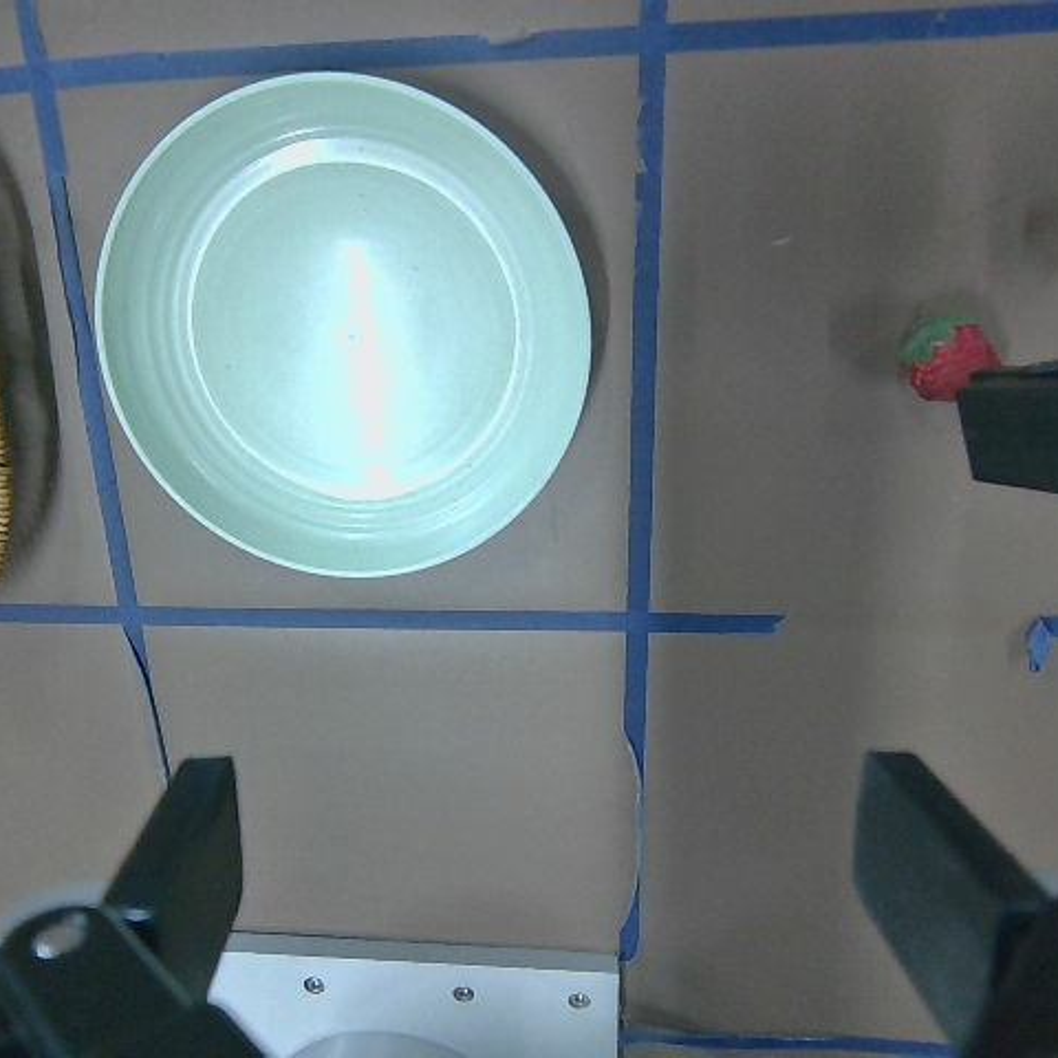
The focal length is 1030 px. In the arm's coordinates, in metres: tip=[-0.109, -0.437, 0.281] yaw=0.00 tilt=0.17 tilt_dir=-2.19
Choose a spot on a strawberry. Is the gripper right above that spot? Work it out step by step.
Strawberry: pixel (942, 353)
Going straight down, the gripper lands at: (581, 395)
Error right in the picture ≈ 0.131 m
Error up in the picture ≈ 0.017 m
Picture right, in the arm's axes = (cos(yaw), sin(yaw)) = (cos(0.00), sin(0.00)) = (1.000, 0.000)
Picture up, in the arm's axes = (-sin(yaw), cos(yaw)) = (0.000, 1.000)
Move = error right × picture right + error up × picture up = 0.131 × (1.000, 0.000) + 0.017 × (0.000, 1.000) = (0.131, 0.017) m
New position = tip + move = (-0.109, -0.437) + (0.131, 0.017) = (0.022, -0.420) m
Distance to move = √(0.131² + 0.017²) = 0.132 m
Lined up (within 0.02 m)? 0.132 ≥ 0.02, so no
